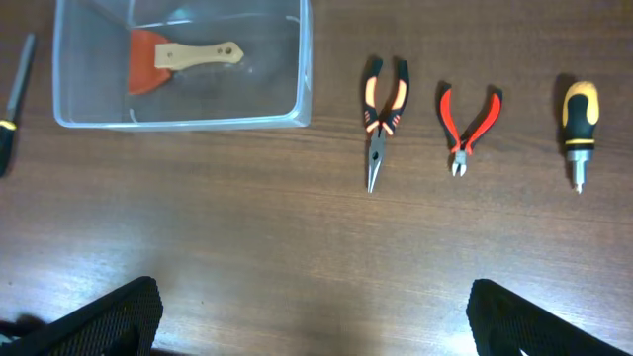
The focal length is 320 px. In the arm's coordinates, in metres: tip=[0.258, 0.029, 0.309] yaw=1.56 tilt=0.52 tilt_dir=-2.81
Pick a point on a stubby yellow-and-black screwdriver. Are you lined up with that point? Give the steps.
Stubby yellow-and-black screwdriver: at (579, 119)
Going straight down, the gripper lands at: (362, 218)
Gap right in the picture: about 0.234 m
Gap up in the picture: about 0.113 m
Picture right, in the arm's axes = (cos(yaw), sin(yaw)) = (cos(1.56), sin(1.56)) = (0.011, 1.000)
Picture up, in the arm's axes = (-sin(yaw), cos(yaw)) = (-1.000, 0.011)
Move = gap right * picture right + gap up * picture up = 0.234 * (0.011, 1.000) + 0.113 * (-1.000, 0.011) = (-0.110, 0.235) m
Goal = tip + move = (0.258, 0.029) + (-0.110, 0.235) = (0.148, 0.264) m
Length of the move = sqrt((-0.110)^2 + 0.235^2) = 0.259 m
Lined up (within 0.02 m)? 0.259 >= 0.02, so no
